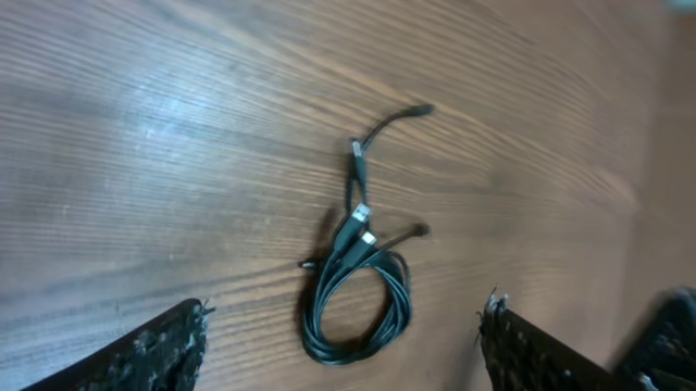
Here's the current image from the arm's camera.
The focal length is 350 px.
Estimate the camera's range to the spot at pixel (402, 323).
That's 34.4 centimeters.

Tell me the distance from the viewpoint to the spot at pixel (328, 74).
28.2 centimeters.

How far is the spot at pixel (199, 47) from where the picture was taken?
I'd estimate 22.5 centimeters.

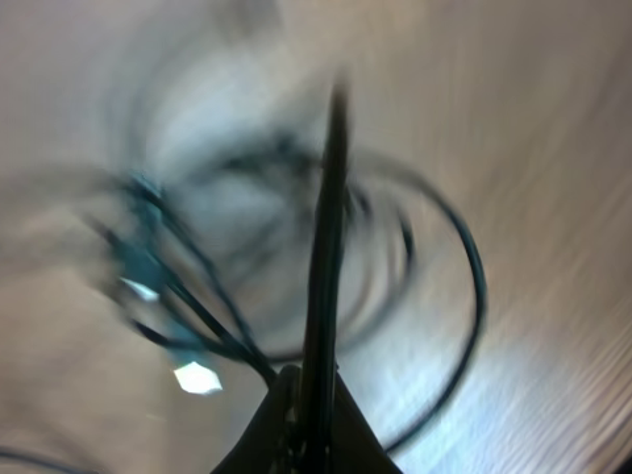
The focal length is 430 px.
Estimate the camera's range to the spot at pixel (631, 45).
That's 27.4 centimeters.

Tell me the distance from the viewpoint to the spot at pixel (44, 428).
22.6 centimeters.

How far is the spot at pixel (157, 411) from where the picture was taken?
I'd estimate 23.5 centimeters.

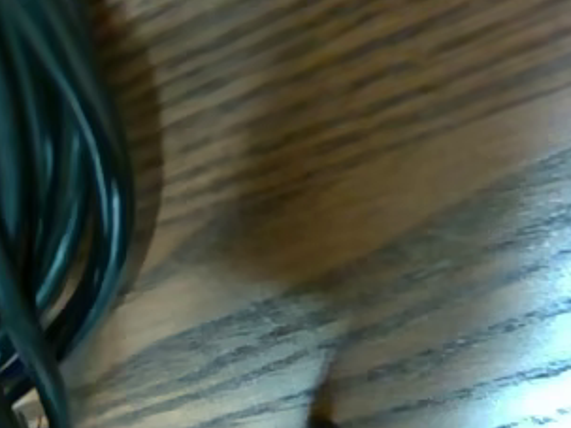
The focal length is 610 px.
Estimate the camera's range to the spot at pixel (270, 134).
That's 7.7 centimeters.

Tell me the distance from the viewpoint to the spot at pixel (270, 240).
8.3 centimeters.

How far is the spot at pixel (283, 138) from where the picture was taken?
I'd estimate 7.7 centimeters.

